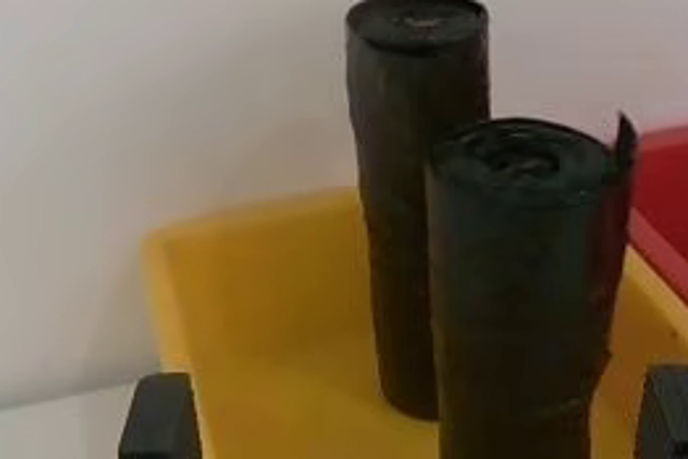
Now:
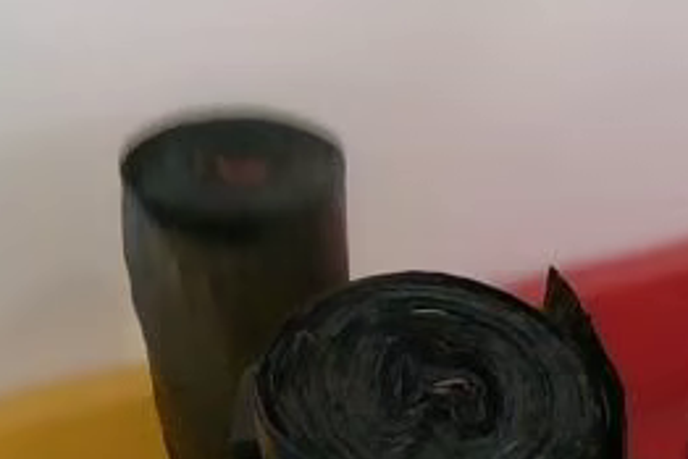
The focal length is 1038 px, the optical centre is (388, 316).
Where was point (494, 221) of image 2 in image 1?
[602, 86]
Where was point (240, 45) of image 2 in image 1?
out of view
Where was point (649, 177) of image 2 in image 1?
out of view
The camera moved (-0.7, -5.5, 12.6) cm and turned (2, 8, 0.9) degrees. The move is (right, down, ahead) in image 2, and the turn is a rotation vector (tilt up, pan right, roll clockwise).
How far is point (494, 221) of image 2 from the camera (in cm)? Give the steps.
In image 1: (602, 86)
Lens distortion: small
Without the rotation = (602, 86) rotated by (-2, -8, -0.9) degrees = (450, 126)
Disparity in y = 126 - 221 = -95 px
Pixels from centre = 126 - 316 = -190 px
Depth = (focal length * move down - pixels from centre * move ahead) / disparity = (1038 * (-5.5) - (-190) * 12.6) / (-95) = (-5709 - (-2394)) / (-95) = -3315 / (-95) = 34.9 cm
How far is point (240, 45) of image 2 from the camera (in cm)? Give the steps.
In image 1: out of view, so can't triangulate
Depth by eye ≈ 27.2 cm
